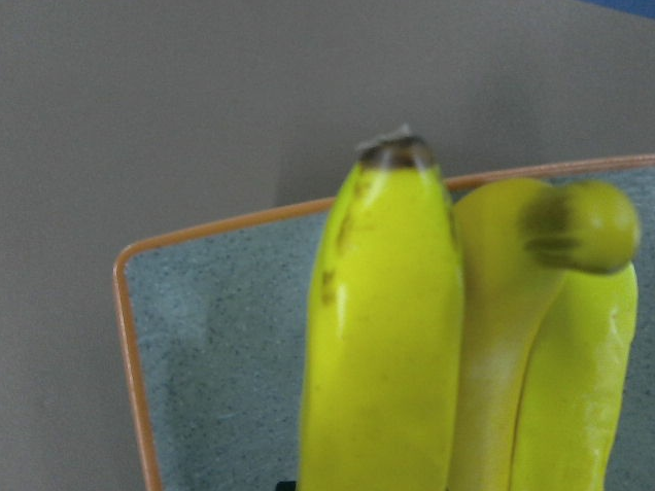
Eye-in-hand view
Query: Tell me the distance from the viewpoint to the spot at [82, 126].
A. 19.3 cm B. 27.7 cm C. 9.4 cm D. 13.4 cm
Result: A
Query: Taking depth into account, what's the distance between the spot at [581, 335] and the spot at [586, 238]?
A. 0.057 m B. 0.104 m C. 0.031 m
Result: A
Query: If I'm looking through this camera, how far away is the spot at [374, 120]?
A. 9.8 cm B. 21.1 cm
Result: B
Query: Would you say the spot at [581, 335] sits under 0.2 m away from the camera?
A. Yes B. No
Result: A
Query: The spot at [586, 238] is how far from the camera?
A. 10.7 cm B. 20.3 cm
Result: A
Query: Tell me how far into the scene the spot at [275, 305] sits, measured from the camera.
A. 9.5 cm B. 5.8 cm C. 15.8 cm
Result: C
